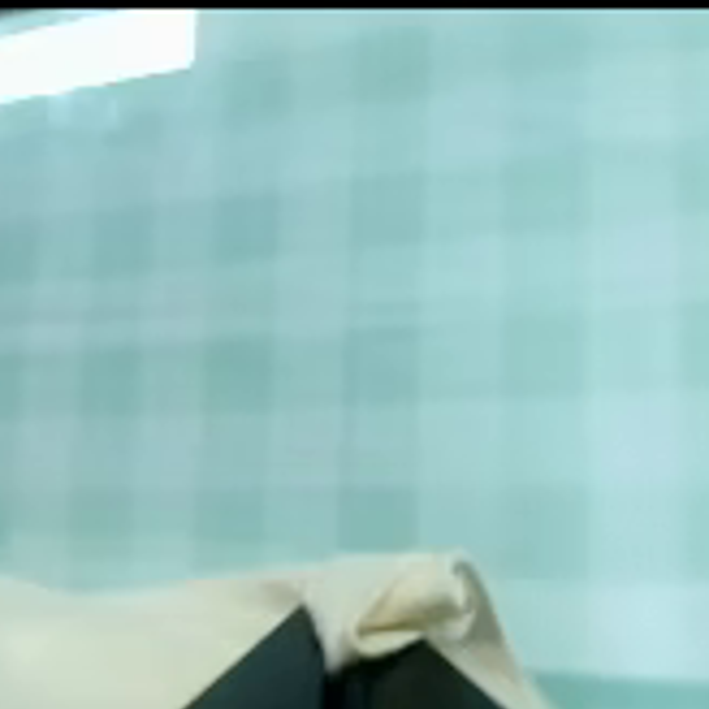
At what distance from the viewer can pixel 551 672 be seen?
1.387 ft

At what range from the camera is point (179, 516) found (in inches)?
19.97

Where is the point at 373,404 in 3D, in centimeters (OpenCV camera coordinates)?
(0.9, 2.4, 48.2)

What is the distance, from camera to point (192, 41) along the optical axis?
22.40 inches

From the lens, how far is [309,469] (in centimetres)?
48.7

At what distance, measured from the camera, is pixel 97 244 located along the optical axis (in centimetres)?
56.5

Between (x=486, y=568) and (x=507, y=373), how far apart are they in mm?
90

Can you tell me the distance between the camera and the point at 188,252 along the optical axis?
542 millimetres

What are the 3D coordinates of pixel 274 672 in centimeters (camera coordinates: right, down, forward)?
(-1.2, 4.8, 14.7)

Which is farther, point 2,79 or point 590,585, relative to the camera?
point 2,79

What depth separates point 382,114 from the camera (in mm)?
516

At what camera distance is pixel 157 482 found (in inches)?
20.30

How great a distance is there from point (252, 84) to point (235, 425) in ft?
0.615

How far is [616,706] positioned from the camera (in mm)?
409

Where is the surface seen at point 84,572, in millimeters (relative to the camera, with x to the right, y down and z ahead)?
(-144, 117, 519)

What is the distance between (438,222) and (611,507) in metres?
0.161

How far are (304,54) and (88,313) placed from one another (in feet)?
0.605

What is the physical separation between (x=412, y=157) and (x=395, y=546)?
193 mm

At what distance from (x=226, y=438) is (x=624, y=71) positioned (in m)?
0.260
